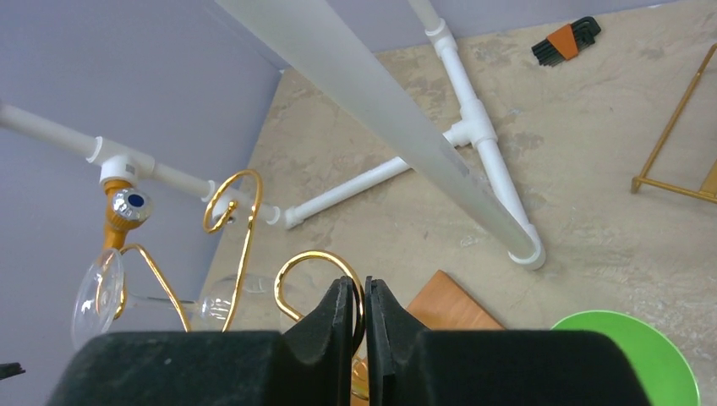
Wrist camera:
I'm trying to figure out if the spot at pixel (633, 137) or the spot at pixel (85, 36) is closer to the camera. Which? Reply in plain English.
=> In the comparison between the spot at pixel (633, 137) and the spot at pixel (85, 36), the closer to the camera is the spot at pixel (633, 137).
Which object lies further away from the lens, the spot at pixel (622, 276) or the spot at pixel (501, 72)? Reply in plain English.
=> Ranking the spot at pixel (622, 276) and the spot at pixel (501, 72) by depth, the farther comes out as the spot at pixel (501, 72).
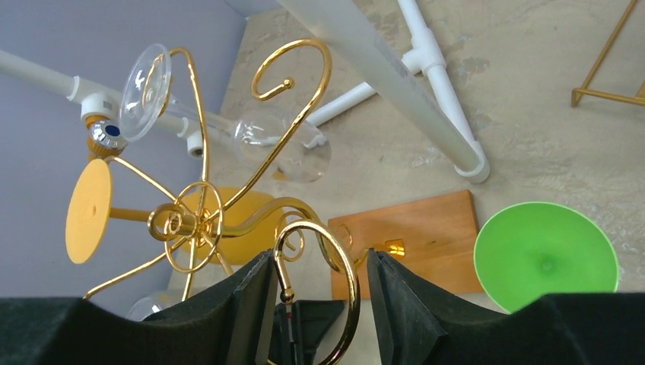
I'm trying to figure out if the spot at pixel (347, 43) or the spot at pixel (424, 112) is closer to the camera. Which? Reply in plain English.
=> In the comparison between the spot at pixel (347, 43) and the spot at pixel (424, 112), the closer to the camera is the spot at pixel (347, 43).
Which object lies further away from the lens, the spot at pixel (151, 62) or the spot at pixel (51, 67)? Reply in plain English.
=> Ranking the spot at pixel (151, 62) and the spot at pixel (51, 67) by depth, the farther comes out as the spot at pixel (51, 67).
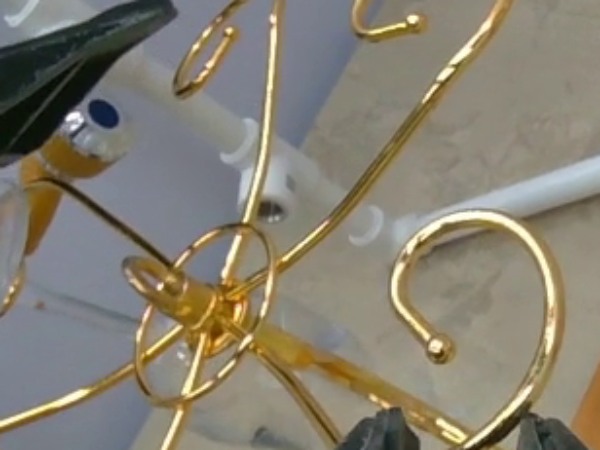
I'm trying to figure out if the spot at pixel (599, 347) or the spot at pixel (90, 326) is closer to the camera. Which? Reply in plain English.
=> In the comparison between the spot at pixel (599, 347) and the spot at pixel (90, 326), the closer to the camera is the spot at pixel (599, 347).
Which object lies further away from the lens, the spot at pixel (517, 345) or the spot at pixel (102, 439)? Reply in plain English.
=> Ranking the spot at pixel (517, 345) and the spot at pixel (102, 439) by depth, the farther comes out as the spot at pixel (102, 439).
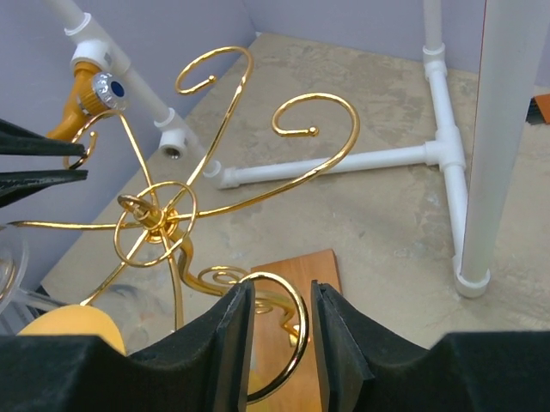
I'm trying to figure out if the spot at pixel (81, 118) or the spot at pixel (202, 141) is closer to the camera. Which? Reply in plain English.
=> In the comparison between the spot at pixel (81, 118) and the spot at pixel (202, 141), the closer to the camera is the spot at pixel (81, 118).
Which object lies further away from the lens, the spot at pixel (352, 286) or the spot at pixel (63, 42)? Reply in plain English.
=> Ranking the spot at pixel (352, 286) and the spot at pixel (63, 42) by depth, the farther comes out as the spot at pixel (63, 42).
